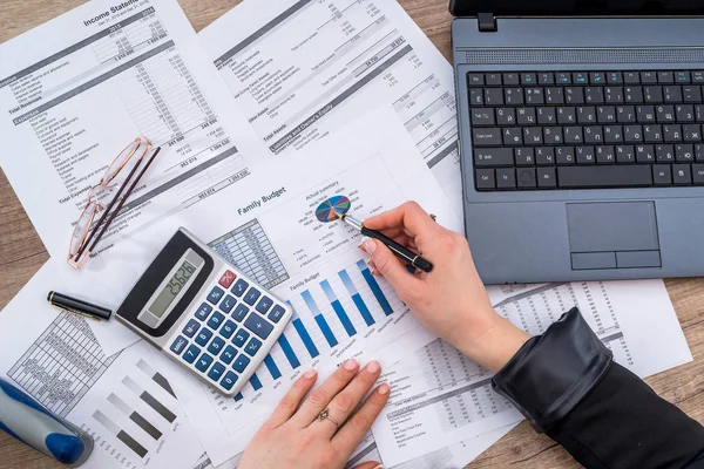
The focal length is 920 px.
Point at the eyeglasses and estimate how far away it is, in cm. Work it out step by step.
Position in the image: (110, 194)
Edge pixels: (68, 263), (146, 137)
Size in the image = sqrt((146 - 68)^2 + (263 - 137)^2) = 148 px
Actual size: about 13.6 cm
Distance = focal length * actual size / size in the image = 920 * 13.6 / 148 = 84.5 cm
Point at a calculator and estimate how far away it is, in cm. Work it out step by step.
Position in the image: (204, 314)
Edge pixels: (146, 272), (265, 354)
Size in the image = sqrt((265 - 146)^2 + (354 - 272)^2) = 145 px
Actual size: about 13.1 cm
Distance = focal length * actual size / size in the image = 920 * 13.1 / 145 = 83.1 cm
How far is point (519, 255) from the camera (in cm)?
83.2
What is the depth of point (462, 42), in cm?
85.3
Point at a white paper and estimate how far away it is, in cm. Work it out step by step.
Position in the image: (467, 388)
Edge pixels: (373, 428), (669, 299)
Size in the image = sqrt((669 - 373)^2 + (428 - 299)^2) = 323 px
Actual size: about 29.7 cm
Distance = focal length * actual size / size in the image = 920 * 29.7 / 323 = 84.6 cm
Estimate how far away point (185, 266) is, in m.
0.834
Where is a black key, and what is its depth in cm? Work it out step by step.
Position in the image: (603, 177)
Edge pixels: (557, 177), (651, 176)
Size in the image = sqrt((651 - 557)^2 + (177 - 176)^2) = 94 px
Actual size: about 8.5 cm
Distance = focal length * actual size / size in the image = 920 * 8.5 / 94 = 83.2 cm
